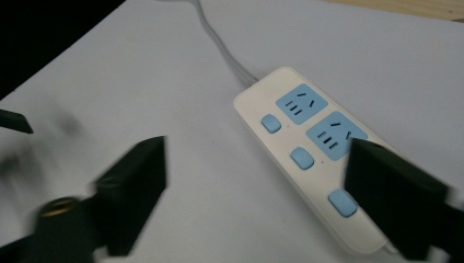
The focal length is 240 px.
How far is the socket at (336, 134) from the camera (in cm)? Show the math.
Actual span ≈ 3.4 cm
Edge pixels: (321, 150), (351, 120)
Span in pixels = √((351 − 321)² + (150 − 120)²) = 42 px
Depth = focal length × actual span ÷ span in pixels = 240 × 3.4 ÷ 42 = 19.4 cm
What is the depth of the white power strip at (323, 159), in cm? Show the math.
Actual span ≈ 7.1 cm
Edge pixels: (293, 184), (365, 127)
Span in pixels = √((365 − 293)² + (184 − 127)²) = 92 px
Depth = focal length × actual span ÷ span in pixels = 240 × 7.1 ÷ 92 = 18.5 cm
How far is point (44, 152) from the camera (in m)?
0.33
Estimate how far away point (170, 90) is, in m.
0.31
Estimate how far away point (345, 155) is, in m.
0.18
